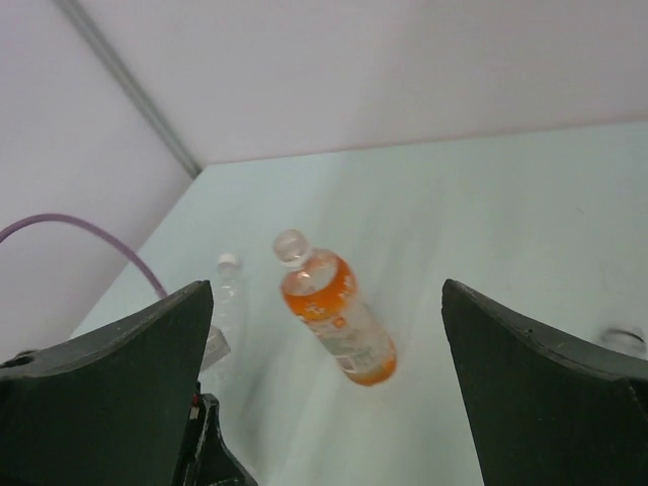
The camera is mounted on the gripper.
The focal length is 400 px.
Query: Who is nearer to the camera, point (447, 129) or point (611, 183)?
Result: Point (611, 183), it seems.
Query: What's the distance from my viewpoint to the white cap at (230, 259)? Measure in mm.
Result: It's roughly 655 millimeters from the lens.
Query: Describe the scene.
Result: A pale table or work surface stands against light walls, with a bottle that has orange bands near the middle and a clear bottle to its left. Two dark gripper fingers reach in from the lower corners, and a purple cable curves in at the left. A small grey object is partly hidden behind the right finger.
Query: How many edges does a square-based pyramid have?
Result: Eight
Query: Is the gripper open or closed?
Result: Open
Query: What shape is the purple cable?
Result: It is long, thin and curved like an arch.
